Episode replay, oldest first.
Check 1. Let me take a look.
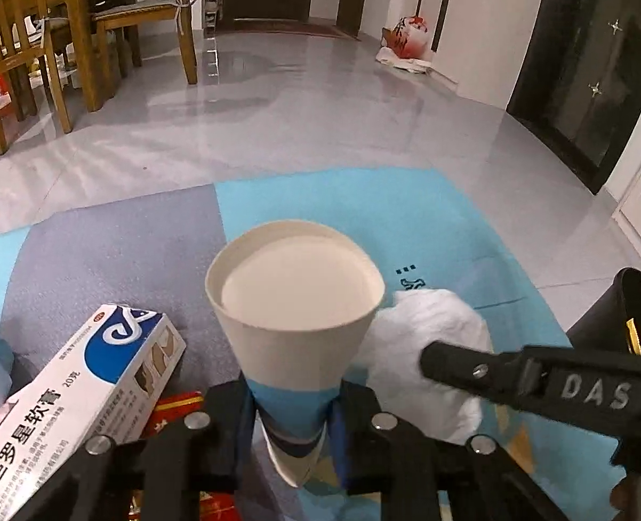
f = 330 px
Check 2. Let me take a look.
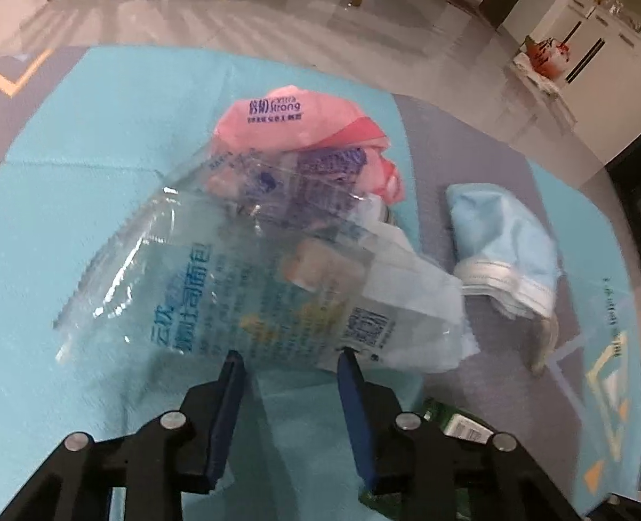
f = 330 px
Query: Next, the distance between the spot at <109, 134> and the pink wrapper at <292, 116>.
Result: ~114 millimetres
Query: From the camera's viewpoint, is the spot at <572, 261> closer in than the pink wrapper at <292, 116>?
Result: No
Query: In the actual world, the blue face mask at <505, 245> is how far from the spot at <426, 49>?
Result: ~1448 millimetres
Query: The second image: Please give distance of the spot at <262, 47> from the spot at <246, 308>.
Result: ~946 millimetres
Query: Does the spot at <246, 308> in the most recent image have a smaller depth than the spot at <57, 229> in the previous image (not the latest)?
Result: Yes
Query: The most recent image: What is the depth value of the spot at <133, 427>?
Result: ~95 millimetres
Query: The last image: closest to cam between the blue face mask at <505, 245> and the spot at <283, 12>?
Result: The blue face mask at <505, 245>
